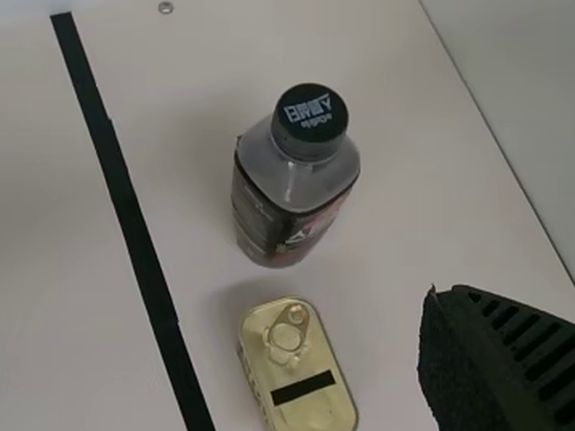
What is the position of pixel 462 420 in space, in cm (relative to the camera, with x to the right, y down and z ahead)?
(2.7, 3.1, 9.5)

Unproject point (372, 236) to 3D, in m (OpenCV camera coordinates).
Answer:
(0.066, 0.017, 0.499)

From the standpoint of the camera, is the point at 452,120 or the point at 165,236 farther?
the point at 452,120

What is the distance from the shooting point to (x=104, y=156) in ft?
1.628

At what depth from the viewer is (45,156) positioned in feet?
1.605

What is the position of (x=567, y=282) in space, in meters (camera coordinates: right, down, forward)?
(0.221, 0.054, 0.506)

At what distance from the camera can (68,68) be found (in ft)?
1.721

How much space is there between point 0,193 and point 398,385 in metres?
0.331

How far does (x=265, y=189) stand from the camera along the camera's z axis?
37.0 centimetres

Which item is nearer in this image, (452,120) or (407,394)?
(407,394)

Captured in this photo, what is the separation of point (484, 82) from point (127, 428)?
40.1 cm

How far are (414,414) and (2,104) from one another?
40.0 centimetres

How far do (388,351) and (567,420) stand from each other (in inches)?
15.42

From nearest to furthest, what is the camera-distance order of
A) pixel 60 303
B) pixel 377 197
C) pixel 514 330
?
pixel 514 330, pixel 60 303, pixel 377 197

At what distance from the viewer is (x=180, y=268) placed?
467 millimetres

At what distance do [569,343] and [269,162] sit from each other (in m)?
0.281

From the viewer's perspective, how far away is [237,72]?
545 millimetres

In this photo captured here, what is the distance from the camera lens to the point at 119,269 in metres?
0.460

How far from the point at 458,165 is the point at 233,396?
0.876ft

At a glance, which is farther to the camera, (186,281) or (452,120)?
(452,120)

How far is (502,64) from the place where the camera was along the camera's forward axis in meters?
0.525

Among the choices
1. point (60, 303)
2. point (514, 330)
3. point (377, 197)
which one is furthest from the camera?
point (377, 197)

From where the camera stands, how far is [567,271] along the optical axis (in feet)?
1.683
